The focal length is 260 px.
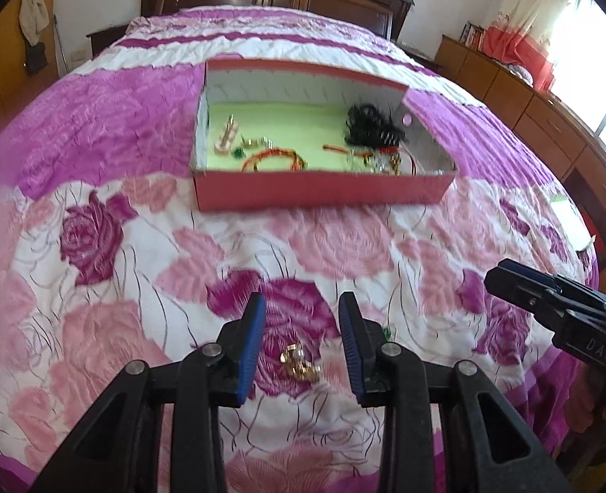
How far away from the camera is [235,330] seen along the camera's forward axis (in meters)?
0.091

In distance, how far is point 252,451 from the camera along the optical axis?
111mm

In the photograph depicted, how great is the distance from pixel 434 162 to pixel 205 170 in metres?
0.274

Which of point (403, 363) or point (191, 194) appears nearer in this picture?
point (403, 363)

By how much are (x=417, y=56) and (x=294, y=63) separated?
1.935 metres

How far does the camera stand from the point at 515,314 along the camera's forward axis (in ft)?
0.643

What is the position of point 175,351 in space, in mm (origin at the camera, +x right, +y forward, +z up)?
(-76, 132, -64)

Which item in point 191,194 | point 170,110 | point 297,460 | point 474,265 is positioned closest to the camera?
point 297,460

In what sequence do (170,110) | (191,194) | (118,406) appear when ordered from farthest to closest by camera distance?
(170,110), (191,194), (118,406)

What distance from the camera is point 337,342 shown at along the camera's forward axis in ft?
0.541

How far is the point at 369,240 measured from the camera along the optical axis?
22.5 cm

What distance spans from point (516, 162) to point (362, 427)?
692mm

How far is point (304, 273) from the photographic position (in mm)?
191

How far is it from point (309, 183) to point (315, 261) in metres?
0.062

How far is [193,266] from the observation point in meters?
0.170

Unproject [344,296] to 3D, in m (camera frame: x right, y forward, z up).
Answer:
(0.019, 0.115, -0.023)

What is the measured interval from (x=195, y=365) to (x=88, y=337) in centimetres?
12.5

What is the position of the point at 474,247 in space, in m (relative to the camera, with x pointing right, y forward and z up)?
(0.193, 0.244, -0.002)

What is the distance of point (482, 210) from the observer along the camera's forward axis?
0.297m

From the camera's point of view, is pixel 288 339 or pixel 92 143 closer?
pixel 288 339

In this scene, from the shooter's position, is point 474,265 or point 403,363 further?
point 474,265

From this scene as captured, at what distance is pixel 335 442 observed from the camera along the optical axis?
122mm

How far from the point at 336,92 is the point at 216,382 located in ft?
1.110
